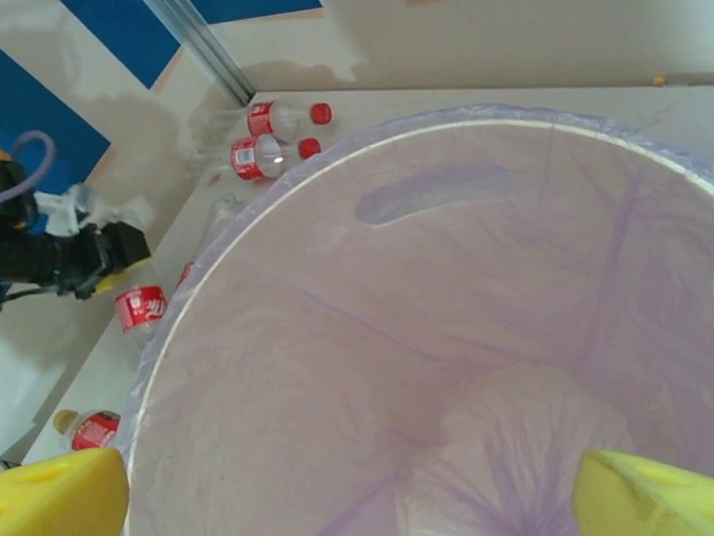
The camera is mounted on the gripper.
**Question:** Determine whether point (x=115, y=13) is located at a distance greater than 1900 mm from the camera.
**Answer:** no

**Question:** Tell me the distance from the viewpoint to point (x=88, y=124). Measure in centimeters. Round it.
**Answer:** approximately 77 cm

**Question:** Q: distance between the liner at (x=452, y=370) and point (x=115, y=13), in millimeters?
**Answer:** approximately 723 mm

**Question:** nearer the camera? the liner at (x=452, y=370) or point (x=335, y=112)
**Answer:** the liner at (x=452, y=370)

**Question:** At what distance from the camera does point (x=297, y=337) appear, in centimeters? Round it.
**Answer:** approximately 31 cm

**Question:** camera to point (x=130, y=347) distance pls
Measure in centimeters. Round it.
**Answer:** approximately 74 cm

